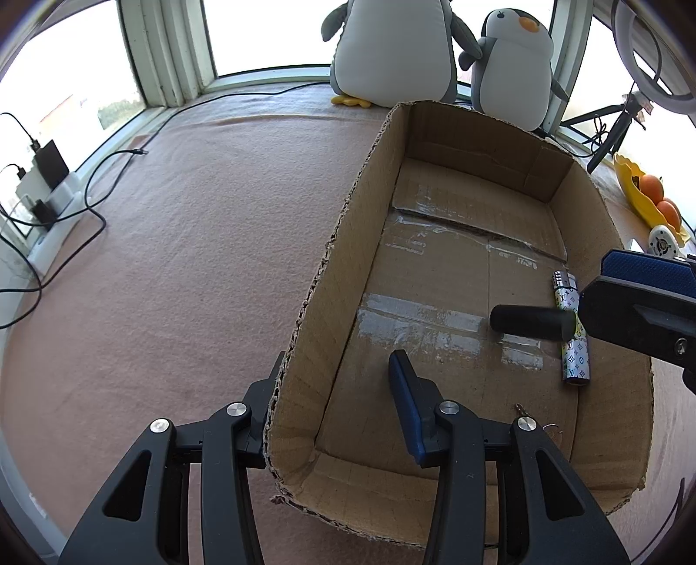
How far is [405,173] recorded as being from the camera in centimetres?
20.3

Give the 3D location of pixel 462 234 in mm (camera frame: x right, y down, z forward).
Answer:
(84, -39, 173)

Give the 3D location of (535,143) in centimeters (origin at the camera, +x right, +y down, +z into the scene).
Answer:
(16.5, -12.5, 16.0)

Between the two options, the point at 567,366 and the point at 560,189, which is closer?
the point at 567,366

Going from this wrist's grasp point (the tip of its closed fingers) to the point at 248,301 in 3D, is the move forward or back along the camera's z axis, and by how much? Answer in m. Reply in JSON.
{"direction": "forward", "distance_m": 0.022}

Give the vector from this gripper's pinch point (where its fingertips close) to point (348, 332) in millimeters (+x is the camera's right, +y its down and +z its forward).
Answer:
(3, -13, 3)

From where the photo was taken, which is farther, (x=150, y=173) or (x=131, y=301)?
(x=150, y=173)

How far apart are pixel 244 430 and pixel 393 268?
122mm

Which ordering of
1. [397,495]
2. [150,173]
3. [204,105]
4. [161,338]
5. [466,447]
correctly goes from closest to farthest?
[466,447] → [397,495] → [161,338] → [150,173] → [204,105]

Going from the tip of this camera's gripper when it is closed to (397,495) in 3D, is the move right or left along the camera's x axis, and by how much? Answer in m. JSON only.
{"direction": "right", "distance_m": 0.023}

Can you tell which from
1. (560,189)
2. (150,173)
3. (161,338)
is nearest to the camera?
(161,338)

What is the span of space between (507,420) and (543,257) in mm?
128

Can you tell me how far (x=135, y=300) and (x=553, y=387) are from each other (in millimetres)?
283

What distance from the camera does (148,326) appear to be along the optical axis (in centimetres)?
14.3

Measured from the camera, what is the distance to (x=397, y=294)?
0.490 ft

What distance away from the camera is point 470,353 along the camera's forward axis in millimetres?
130

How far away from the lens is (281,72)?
0.370 meters

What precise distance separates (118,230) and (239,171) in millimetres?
139

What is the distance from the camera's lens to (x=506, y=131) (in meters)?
0.166

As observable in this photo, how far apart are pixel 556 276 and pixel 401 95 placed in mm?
286

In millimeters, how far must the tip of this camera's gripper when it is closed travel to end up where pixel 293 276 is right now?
60

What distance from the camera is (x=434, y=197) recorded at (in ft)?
0.618

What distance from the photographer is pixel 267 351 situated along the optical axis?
137 mm

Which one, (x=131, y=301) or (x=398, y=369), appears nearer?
(x=398, y=369)

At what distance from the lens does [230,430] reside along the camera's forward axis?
6.4 centimetres

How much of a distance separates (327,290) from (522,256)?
0.155m

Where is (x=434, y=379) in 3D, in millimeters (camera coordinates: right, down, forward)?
(45, 45, 123)
